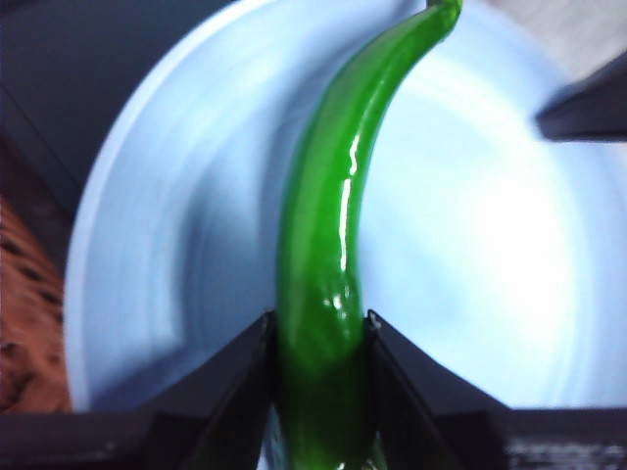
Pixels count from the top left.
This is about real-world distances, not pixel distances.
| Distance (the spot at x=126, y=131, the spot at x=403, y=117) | 10.4 cm. |
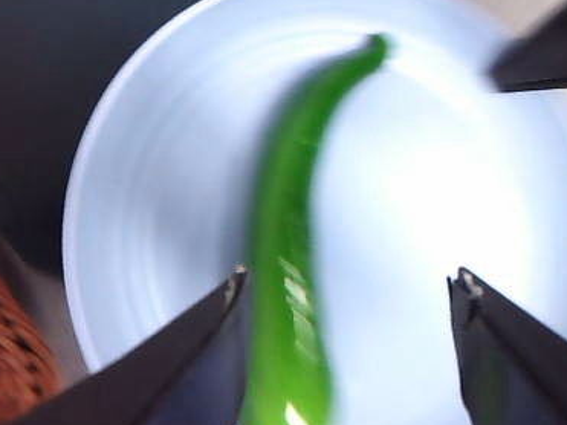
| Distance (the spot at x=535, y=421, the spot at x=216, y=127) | 21.9 cm. |
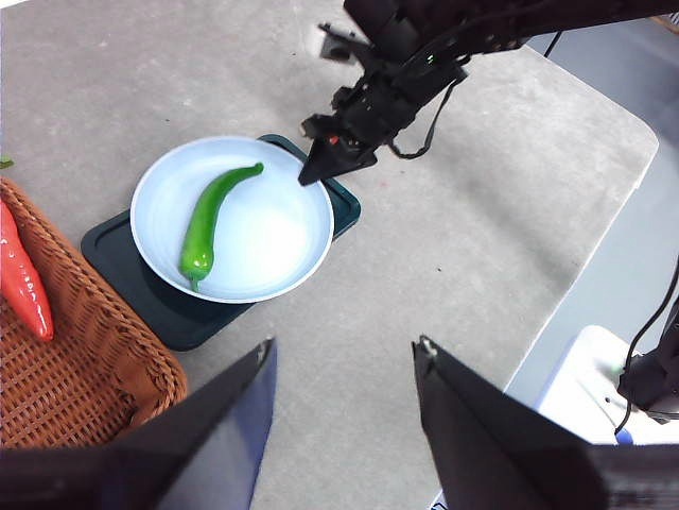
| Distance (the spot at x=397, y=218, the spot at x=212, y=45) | 36.8 cm. |
